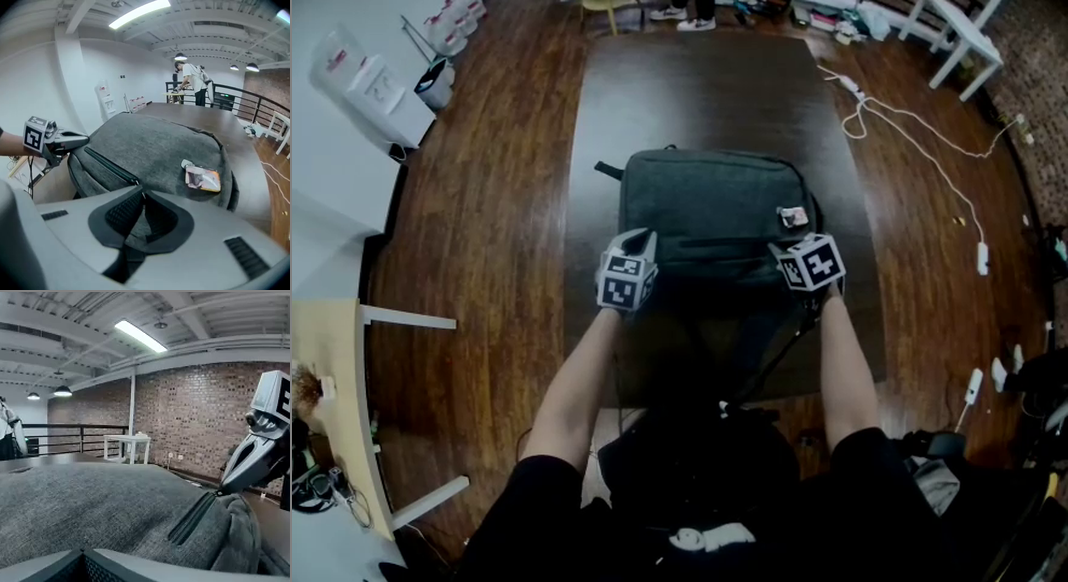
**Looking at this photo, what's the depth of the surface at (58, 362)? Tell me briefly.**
427 centimetres.

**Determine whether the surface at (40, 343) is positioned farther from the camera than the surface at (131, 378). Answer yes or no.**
No

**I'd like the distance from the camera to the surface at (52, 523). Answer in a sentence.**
I'd say 10 centimetres.

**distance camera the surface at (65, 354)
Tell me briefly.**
Depth: 358 centimetres.

